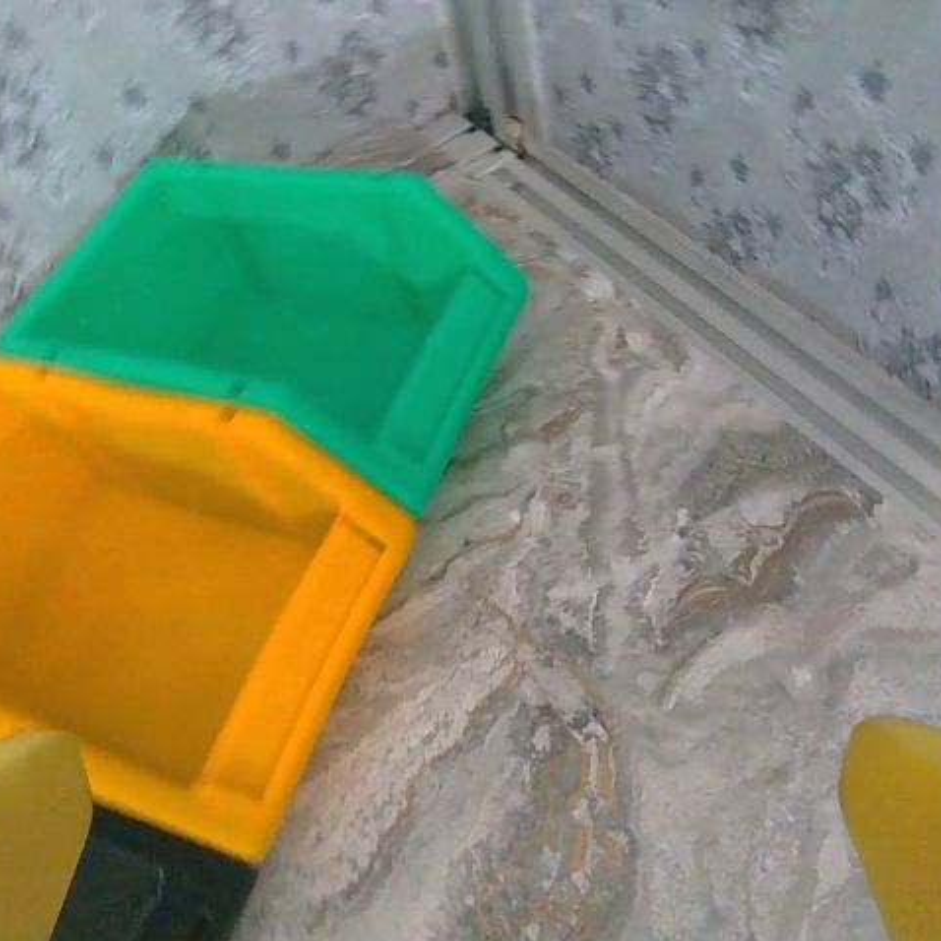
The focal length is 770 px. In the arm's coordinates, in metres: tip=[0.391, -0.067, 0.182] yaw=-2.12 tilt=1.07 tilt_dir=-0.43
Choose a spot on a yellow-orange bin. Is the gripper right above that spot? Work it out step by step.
Yellow-orange bin: at (142, 571)
Where the gripper would land: (592, 910)
Offset right in the image: about -0.174 m
Offset up in the image: about 0.131 m
Image right, in the arm's axes = (cos(yaw), sin(yaw)) = (cos(-2.12), sin(-2.12)) = (-0.522, -0.853)
Image up, in the arm's axes = (-sin(yaw), cos(yaw)) = (0.853, -0.522)
Move = offset right * image right + offset up * image up = -0.174 * (-0.522, -0.853) + 0.131 * (0.853, -0.522) = (0.203, 0.080) m
Target = tip + move = (0.391, -0.067) + (0.203, 0.080) = (0.594, 0.013) m
Distance to move = sqrt(0.203^2 + 0.080^2) = 0.218 m
Lined up (within 0.02 m)? 0.218 >= 0.02, so no
